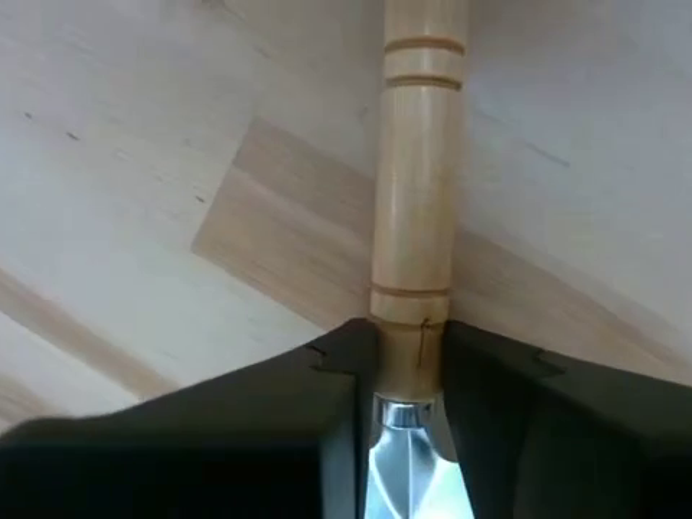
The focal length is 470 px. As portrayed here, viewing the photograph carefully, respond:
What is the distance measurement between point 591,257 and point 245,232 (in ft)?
0.26

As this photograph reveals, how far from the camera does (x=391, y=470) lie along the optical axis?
0.312 feet

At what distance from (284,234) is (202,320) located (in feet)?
0.10

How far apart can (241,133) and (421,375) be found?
0.07 m

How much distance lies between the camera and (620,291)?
0.330 ft

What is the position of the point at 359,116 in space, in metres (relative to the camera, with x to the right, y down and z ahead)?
(0.003, -0.032, 0.106)

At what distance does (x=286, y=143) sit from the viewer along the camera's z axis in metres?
0.11

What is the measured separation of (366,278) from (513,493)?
0.186 feet

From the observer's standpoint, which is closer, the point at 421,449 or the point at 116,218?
the point at 421,449

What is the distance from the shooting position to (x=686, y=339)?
0.10 m

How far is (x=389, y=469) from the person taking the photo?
0.10 metres

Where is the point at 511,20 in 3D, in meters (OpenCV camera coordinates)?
(0.035, -0.051, 0.098)

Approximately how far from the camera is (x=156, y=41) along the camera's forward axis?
113 millimetres

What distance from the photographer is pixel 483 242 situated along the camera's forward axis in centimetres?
10.5

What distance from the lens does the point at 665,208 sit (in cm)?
9.7

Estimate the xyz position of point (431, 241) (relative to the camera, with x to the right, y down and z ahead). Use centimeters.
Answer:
(1.8, -0.4, 9.5)

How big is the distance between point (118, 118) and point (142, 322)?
0.167ft

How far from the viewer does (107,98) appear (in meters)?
0.12

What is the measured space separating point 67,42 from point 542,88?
11.2 cm
